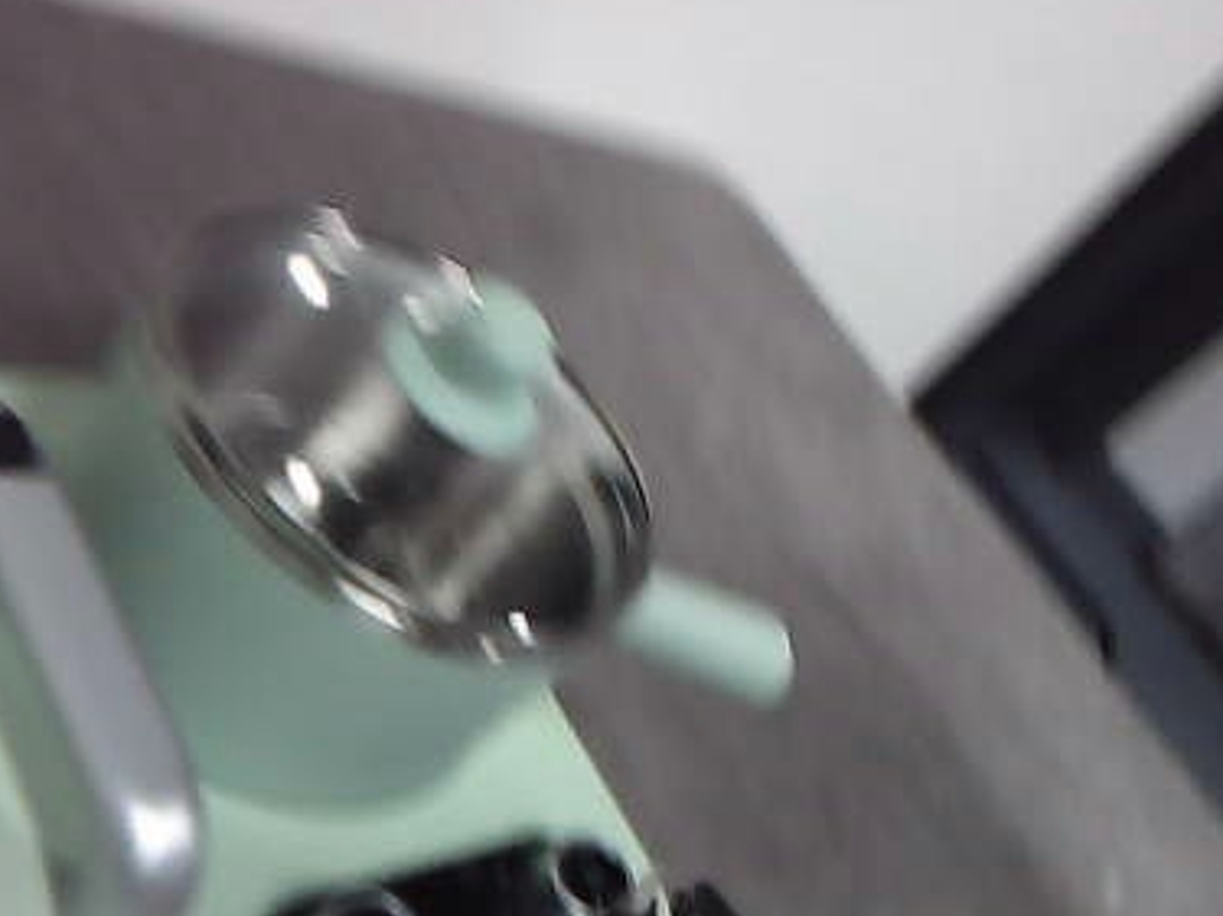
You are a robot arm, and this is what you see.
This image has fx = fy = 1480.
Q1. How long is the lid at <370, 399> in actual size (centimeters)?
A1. approx. 14.9 centimeters

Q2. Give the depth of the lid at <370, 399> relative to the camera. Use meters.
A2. approx. 0.411 meters

